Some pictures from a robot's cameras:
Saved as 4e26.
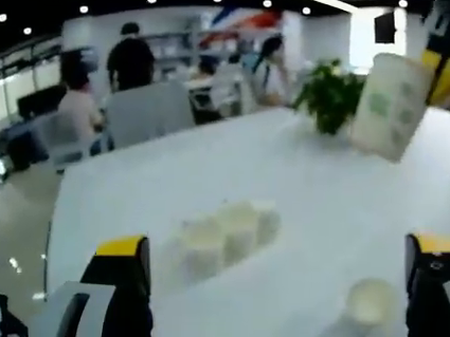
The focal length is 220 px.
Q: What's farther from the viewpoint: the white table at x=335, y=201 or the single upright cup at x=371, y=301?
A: white table
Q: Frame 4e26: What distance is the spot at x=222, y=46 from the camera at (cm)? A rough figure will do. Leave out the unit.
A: 496
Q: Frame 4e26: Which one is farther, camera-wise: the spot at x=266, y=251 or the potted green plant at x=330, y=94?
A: potted green plant at x=330, y=94
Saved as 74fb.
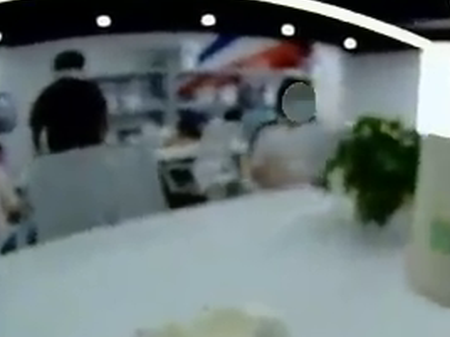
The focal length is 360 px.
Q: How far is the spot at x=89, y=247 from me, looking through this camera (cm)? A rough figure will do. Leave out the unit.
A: 91
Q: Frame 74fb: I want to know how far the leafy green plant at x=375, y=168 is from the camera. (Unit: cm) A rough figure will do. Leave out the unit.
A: 75
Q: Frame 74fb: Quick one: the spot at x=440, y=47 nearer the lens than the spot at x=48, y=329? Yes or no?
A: No
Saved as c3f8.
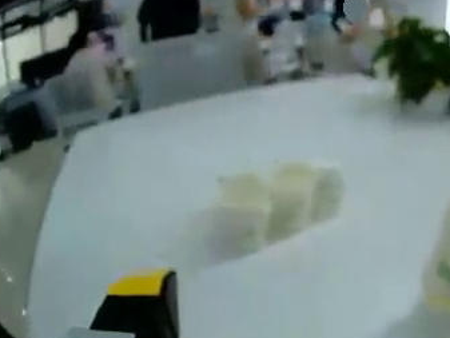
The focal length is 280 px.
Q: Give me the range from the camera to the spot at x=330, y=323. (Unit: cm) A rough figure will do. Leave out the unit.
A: 26
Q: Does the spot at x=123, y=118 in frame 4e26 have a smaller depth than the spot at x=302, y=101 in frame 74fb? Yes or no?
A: Yes
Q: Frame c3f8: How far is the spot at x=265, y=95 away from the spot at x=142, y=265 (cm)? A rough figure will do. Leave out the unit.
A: 83
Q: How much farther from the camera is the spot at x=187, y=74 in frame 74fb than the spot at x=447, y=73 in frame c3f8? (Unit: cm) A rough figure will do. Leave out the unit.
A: 492
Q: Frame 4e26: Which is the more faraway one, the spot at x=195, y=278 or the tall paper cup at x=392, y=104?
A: spot at x=195, y=278
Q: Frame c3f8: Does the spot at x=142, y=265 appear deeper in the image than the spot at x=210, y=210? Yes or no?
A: No
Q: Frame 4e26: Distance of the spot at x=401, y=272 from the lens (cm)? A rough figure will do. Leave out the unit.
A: 29
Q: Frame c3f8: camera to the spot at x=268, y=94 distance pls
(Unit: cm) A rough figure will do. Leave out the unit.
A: 107
